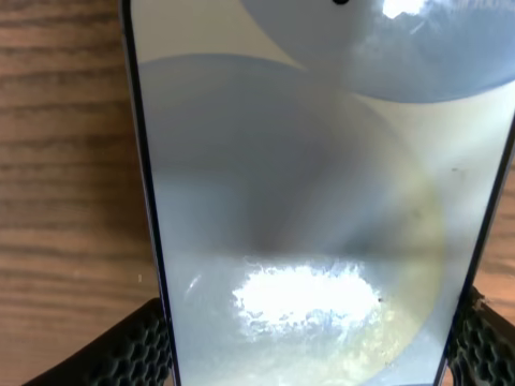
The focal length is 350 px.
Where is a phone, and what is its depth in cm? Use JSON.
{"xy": [330, 110], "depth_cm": 6.4}
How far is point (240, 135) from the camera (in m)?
0.07
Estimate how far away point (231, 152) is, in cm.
6.8
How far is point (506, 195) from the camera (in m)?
0.09
